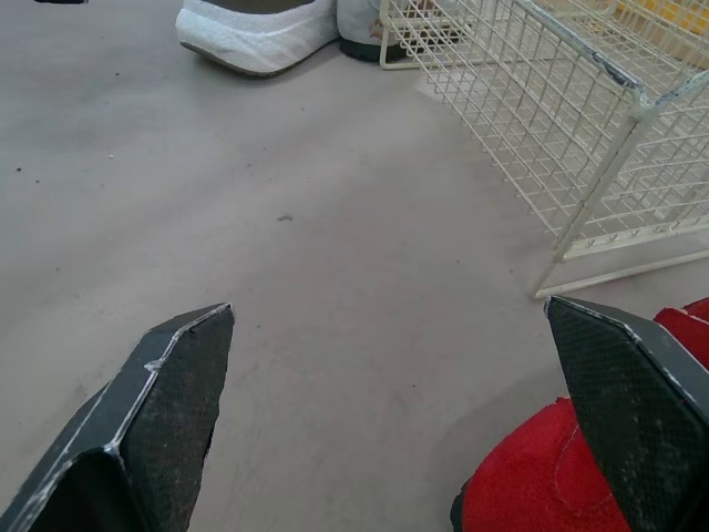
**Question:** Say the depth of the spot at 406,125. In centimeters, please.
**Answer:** 30.8 cm

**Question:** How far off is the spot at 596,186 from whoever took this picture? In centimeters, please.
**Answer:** 17.8 cm

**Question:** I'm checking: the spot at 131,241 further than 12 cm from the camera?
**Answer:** yes

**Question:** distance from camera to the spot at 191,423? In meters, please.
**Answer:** 0.076 m

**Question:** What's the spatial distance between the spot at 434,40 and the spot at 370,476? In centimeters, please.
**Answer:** 32.9 cm

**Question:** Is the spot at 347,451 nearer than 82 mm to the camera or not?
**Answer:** no

